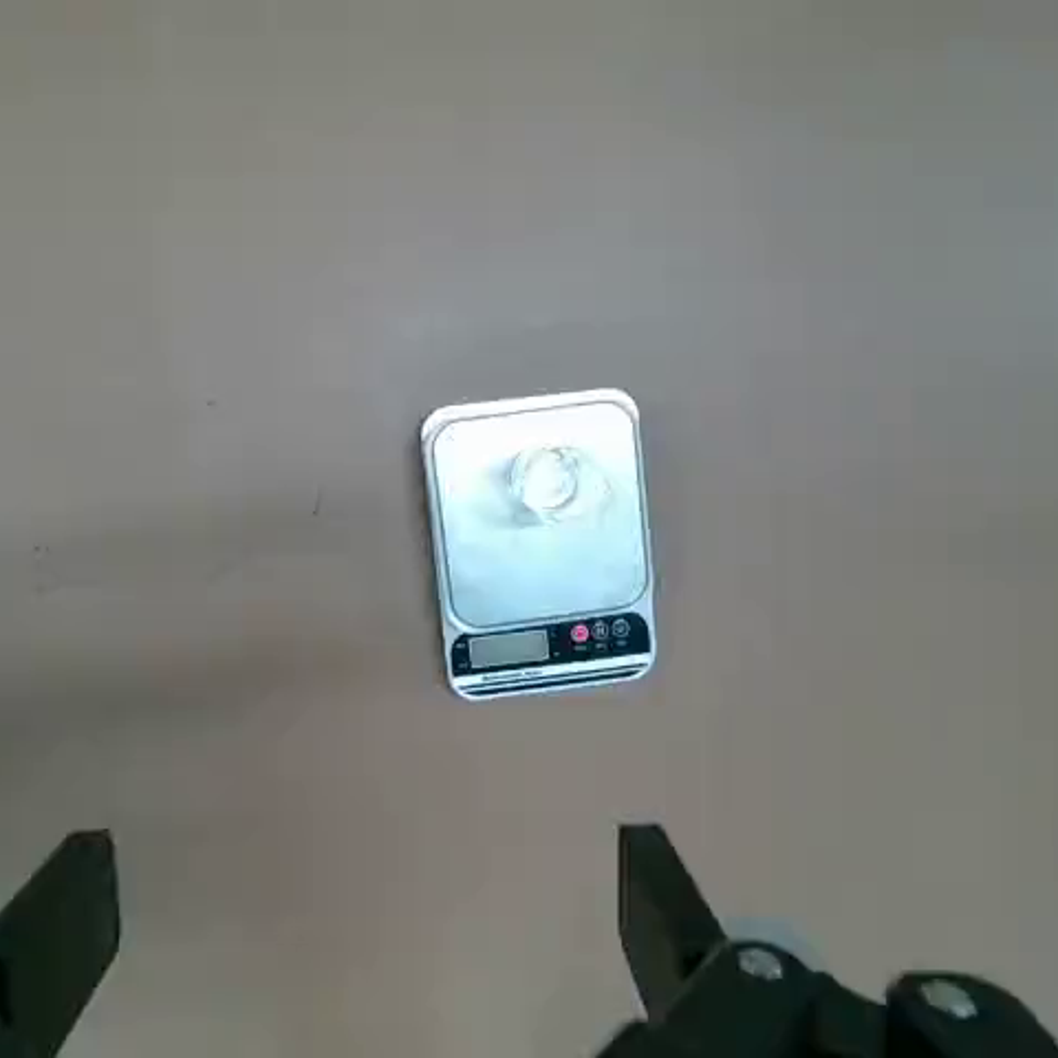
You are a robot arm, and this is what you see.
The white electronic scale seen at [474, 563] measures 147mm across.
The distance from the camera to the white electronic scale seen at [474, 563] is 570mm.
